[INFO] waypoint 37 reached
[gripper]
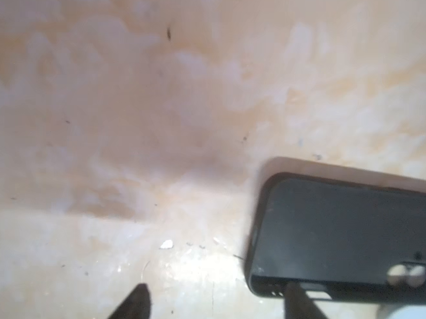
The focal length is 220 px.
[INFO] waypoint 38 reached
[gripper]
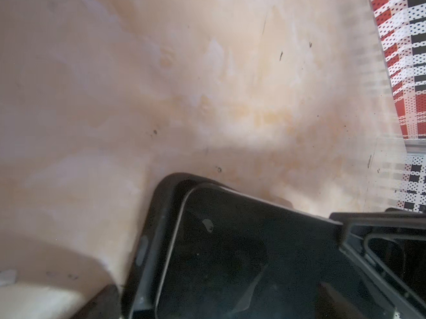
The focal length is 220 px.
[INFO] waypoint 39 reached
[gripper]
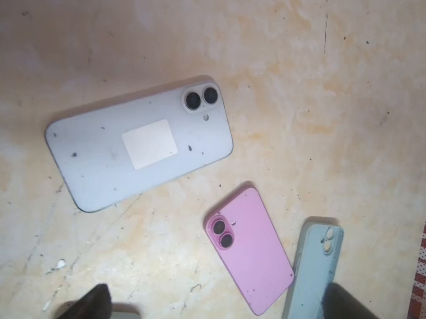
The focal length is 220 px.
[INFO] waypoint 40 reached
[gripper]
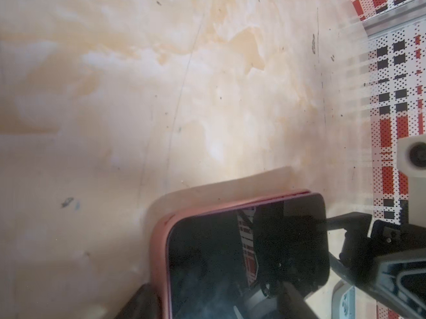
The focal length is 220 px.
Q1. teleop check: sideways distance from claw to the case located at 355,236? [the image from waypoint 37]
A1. 8.9 centimetres right

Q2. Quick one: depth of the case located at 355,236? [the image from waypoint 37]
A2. 13.9 centimetres

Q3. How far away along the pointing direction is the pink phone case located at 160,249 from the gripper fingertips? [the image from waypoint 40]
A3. 0.9 centimetres

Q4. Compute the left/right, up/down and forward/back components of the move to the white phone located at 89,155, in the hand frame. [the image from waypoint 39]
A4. 9.7 centimetres left / 2.2 centimetres up / 9.7 centimetres forward

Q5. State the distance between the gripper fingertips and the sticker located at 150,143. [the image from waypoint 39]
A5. 13.2 centimetres

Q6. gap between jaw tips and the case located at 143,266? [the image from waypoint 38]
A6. 3.4 centimetres

